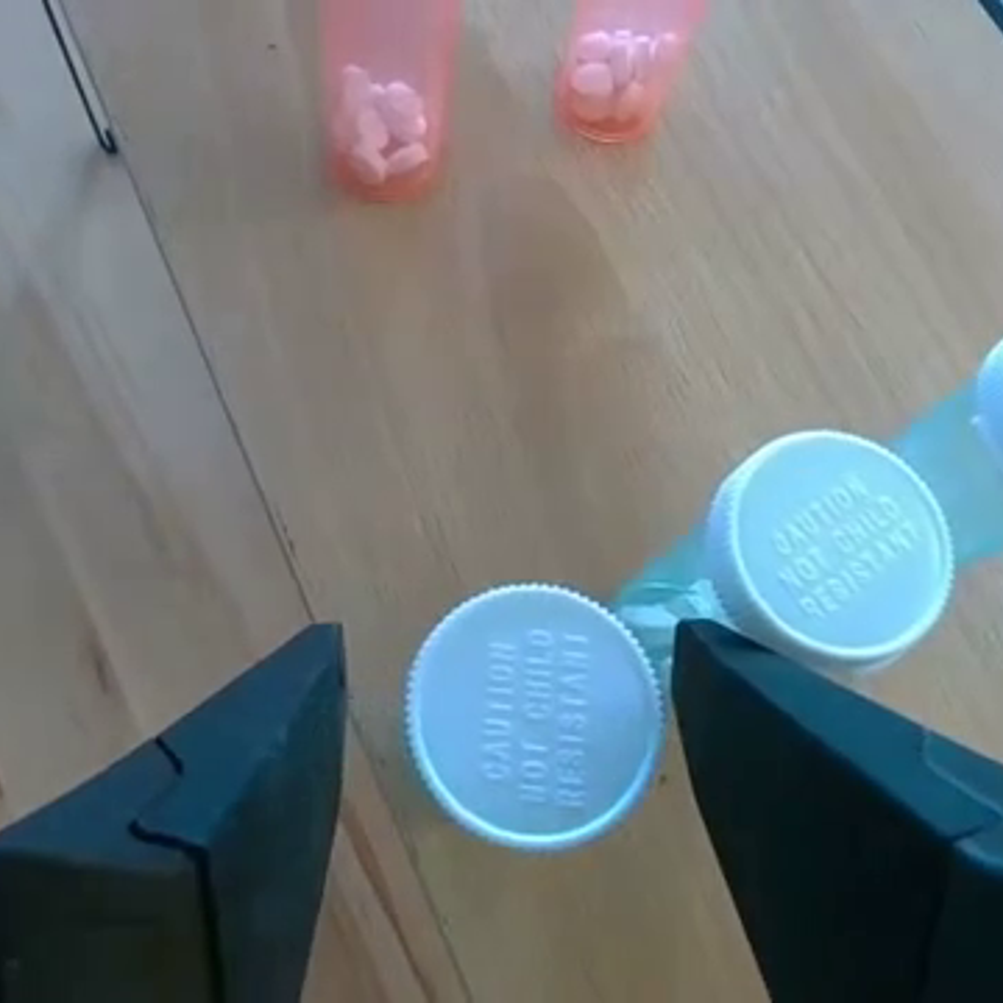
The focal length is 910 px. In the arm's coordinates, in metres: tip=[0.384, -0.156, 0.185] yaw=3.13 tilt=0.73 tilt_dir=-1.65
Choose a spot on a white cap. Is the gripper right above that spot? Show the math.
White cap: at (536, 695)
Spot straight below the gripper: (525, 657)
Gap right in the image ~ -0.002 m
Gap up in the image ~ -0.007 m
Image right, in the arm's axes = (cos(yaw), sin(yaw)) = (cos(3.13), sin(3.13)) = (-1.000, 0.012)
Image up, in the arm's axes = (-sin(yaw), cos(yaw)) = (-0.012, -1.000)
Move = gap right * image right + gap up * image up = -0.002 * (-1.000, 0.012) + (-0.007) * (-0.012, -1.000) = (0.002, 0.007) m
New position = tip + move = (0.384, -0.156) + (0.002, 0.007) = (0.386, -0.149) m
Length of the move = sqrt(0.002**2 + 0.007**2) = 0.007 m
Lined up (within 0.02 m)? 0.007 < 0.02, so yes
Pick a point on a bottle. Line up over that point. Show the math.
Bottle: at (399, 126)
Spot straight below the gripper: (525, 657)
Gap right in the image ~ -0.017 m
Gap up in the image ~ 0.105 m
Image right, in the arm's axes = (cos(yaw), sin(yaw)) = (cos(3.13), sin(3.13)) = (-1.000, 0.012)
Image up, in the arm's axes = (-sin(yaw), cos(yaw)) = (-0.012, -1.000)
Move = gap right * image right + gap up * image up = -0.017 * (-1.000, 0.012) + 0.105 * (-0.012, -1.000) = (0.016, -0.105) m
New position = tip + move = (0.384, -0.156) + (0.016, -0.105) = (0.400, -0.261) m
Length of the move = sqrt(0.016**2 + (-0.105)**2) = 0.106 m
Already lined up (within 0.02 m)? 0.106 >= 0.02, so no
